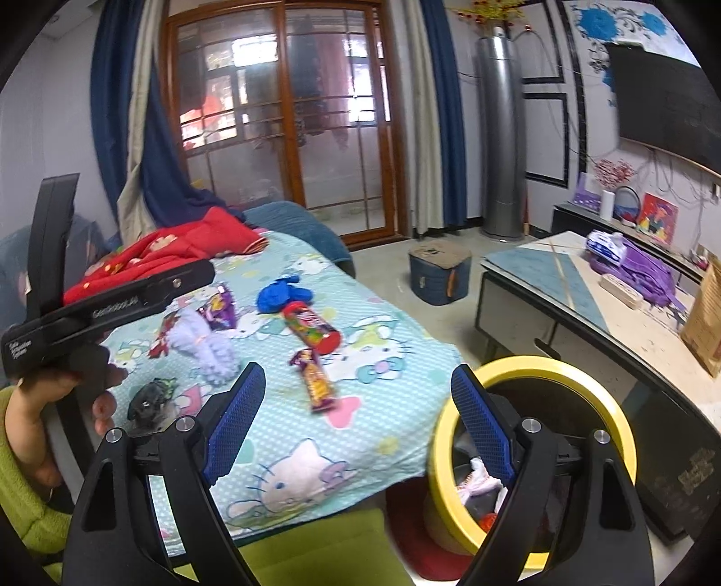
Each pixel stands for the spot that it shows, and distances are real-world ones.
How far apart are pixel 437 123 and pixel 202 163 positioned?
5.543ft

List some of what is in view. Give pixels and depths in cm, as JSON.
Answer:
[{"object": "yellow-rimmed bin", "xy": [536, 370], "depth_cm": 29.8}]

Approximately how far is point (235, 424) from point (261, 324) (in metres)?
0.302

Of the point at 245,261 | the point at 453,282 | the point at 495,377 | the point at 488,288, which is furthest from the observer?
the point at 453,282

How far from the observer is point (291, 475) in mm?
183

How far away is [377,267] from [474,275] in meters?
0.635

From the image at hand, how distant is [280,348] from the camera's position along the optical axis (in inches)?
12.60

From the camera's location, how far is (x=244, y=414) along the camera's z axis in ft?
0.294

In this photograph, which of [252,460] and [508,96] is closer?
[252,460]

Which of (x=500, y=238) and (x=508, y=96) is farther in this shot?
(x=500, y=238)

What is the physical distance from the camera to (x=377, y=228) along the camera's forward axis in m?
2.295

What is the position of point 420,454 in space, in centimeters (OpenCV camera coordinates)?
(6.0, 15.3, 23.2)

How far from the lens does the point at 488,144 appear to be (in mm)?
1834

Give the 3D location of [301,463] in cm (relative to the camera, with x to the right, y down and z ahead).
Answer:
(-4.6, 13.6, 19.2)

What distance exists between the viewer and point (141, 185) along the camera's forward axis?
1050 mm

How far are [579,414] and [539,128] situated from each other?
2343 millimetres

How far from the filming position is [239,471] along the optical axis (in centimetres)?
17.8

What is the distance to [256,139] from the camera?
1596 mm
